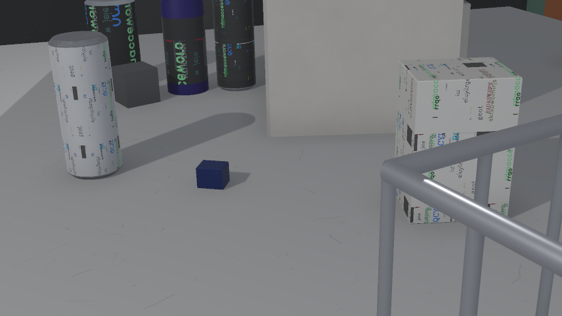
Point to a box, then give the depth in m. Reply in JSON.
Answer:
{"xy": [453, 116], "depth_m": 0.526}

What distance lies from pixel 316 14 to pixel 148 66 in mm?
269

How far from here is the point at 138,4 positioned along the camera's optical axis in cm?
286.8

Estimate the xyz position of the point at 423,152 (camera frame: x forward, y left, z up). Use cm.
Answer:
(27.1, -5.6, 0.2)

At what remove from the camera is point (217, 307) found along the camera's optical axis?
456mm

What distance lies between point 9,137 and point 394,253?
0.48 m

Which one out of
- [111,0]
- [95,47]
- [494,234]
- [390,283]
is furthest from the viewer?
[111,0]

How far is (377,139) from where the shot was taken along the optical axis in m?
0.74

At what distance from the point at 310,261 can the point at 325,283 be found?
32 millimetres

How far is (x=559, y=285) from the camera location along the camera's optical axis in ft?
1.54

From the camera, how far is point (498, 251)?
51.5cm

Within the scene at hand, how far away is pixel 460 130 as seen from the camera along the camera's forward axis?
20.88 inches

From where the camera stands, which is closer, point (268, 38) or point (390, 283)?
point (390, 283)

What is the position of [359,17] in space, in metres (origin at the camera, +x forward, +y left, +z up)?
(0.712, -0.081, 0.146)

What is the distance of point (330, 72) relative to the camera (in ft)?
2.40

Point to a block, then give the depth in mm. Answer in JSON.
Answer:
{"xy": [212, 174], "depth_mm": 626}

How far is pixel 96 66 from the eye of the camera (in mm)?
623

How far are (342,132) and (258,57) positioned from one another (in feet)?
1.26

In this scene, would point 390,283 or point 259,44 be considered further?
point 259,44

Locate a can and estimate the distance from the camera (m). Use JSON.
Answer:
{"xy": [86, 103], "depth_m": 0.628}
